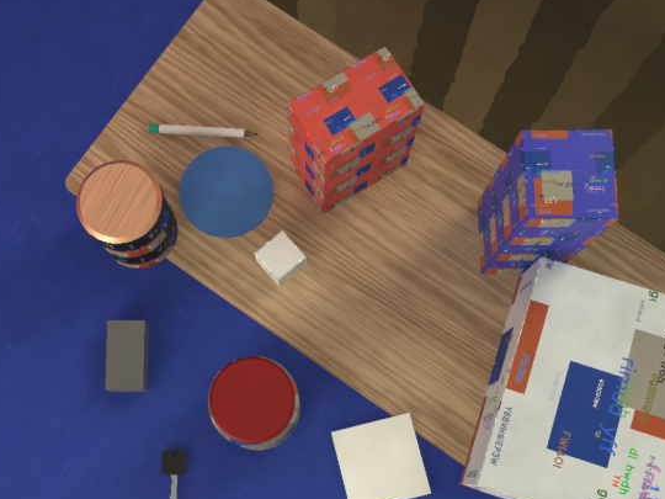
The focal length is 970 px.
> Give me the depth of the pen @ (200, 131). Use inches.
Looks like 37.1 inches.
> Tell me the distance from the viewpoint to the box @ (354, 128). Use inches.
Roughly 31.0 inches.
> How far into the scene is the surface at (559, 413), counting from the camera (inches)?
That's 31.6 inches.
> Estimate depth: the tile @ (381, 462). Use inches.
The depth is 34.7 inches.
